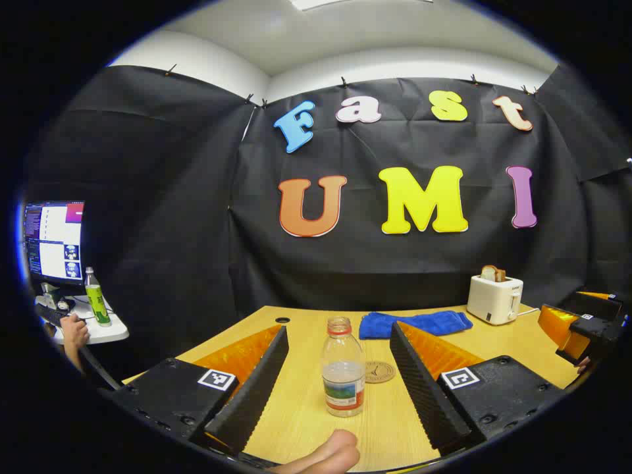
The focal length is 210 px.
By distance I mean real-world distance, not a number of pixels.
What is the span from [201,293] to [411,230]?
856 millimetres

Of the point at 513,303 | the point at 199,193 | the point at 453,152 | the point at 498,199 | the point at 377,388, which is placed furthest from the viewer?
the point at 199,193

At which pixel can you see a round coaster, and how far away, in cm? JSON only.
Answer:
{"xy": [380, 372], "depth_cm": 32.2}

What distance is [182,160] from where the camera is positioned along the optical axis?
2.282 ft

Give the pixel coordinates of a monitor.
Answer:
(52,240)

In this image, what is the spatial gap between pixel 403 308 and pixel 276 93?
5.060 ft

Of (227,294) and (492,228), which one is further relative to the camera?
(227,294)

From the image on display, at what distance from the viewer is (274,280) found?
2.765 feet

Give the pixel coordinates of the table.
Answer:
(305, 421)

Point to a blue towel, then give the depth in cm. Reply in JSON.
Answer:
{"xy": [424, 323], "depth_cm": 50.4}

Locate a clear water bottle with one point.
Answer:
(343, 368)

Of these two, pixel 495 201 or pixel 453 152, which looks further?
pixel 453 152

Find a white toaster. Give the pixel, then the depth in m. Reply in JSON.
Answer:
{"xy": [494, 297], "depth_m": 0.429}

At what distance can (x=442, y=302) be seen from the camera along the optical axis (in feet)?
2.14

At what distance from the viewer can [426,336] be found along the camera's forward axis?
0.11 meters

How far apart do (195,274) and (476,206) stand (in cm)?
112.5

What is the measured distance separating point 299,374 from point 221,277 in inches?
23.75

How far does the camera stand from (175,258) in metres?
0.67

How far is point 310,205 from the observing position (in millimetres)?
820

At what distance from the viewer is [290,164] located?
2.919 feet

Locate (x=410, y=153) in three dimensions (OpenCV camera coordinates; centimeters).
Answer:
(36.3, -38.0, 70.4)

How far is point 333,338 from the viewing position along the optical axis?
0.679ft

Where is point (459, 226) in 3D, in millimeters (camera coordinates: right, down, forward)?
(515, -44, 626)
